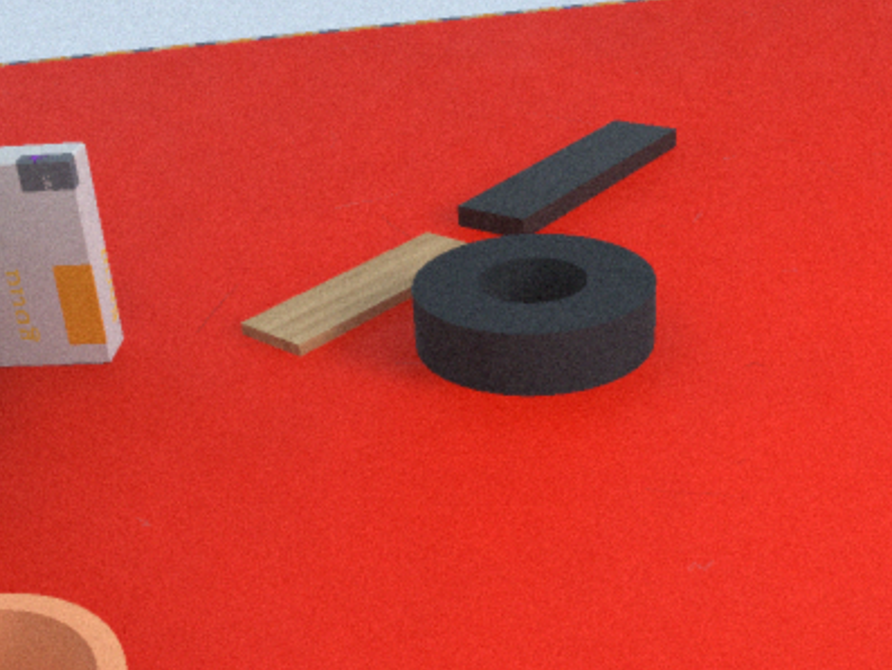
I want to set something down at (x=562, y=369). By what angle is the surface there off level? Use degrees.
90
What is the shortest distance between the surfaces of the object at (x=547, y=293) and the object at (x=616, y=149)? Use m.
0.04
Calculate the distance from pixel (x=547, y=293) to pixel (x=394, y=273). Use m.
0.06
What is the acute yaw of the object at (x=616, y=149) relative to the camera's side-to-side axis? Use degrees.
54
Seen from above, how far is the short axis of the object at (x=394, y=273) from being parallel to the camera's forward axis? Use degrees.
49
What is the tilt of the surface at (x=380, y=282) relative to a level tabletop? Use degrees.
0
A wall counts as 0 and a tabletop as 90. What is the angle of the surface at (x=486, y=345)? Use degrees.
0
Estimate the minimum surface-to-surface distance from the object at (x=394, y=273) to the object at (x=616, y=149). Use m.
0.02
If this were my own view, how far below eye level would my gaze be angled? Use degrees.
27
